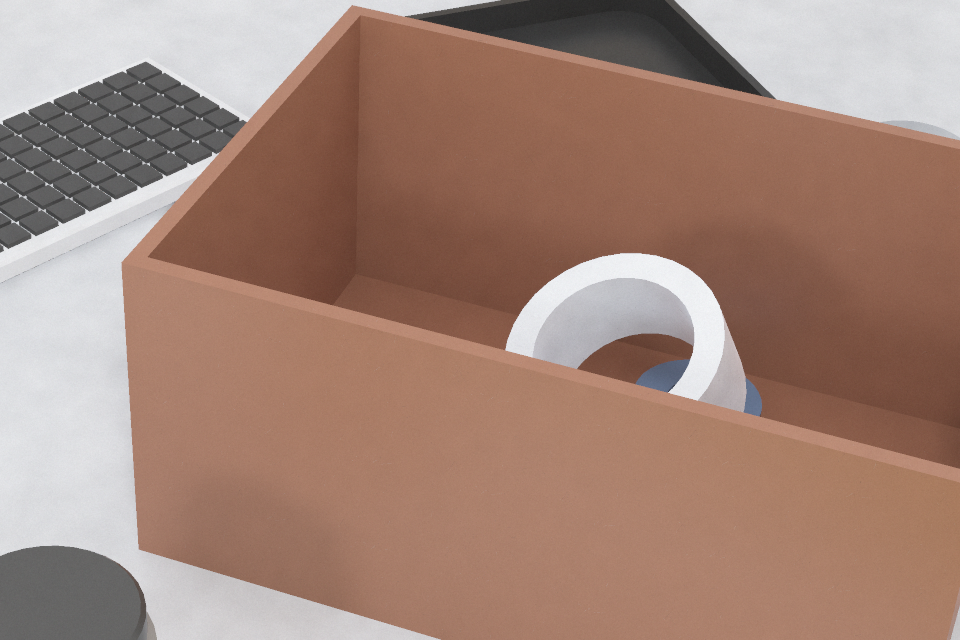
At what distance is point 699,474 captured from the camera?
2.971ft

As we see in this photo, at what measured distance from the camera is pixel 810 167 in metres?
1.100

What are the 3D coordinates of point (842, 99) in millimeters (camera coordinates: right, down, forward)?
(239, -145, 1435)

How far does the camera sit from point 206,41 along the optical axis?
1.455m

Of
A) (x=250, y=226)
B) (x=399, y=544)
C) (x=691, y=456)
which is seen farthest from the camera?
(x=250, y=226)

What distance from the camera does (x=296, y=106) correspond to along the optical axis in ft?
3.568

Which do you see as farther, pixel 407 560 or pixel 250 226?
pixel 250 226

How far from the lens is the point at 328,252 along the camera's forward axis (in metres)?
1.189

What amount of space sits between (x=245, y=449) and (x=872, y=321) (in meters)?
0.350

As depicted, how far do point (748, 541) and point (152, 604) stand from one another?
11.47 inches

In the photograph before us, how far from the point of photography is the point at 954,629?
40.85 inches

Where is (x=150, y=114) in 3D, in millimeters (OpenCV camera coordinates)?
(-204, -127, 1345)

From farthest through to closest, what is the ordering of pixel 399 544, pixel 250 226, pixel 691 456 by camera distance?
pixel 250 226
pixel 399 544
pixel 691 456

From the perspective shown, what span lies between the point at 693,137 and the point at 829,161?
7.1cm

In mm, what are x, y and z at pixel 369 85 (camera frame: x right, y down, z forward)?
(-59, -126, 1167)

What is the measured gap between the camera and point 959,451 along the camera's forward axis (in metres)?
1.141

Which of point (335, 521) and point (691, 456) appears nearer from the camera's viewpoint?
point (691, 456)

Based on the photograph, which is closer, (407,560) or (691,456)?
(691,456)

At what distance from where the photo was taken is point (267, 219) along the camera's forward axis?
42.82 inches

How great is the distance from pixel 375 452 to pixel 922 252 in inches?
12.57

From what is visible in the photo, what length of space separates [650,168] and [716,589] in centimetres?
27.7

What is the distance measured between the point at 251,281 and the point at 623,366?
22.1 cm

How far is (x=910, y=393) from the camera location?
1155mm
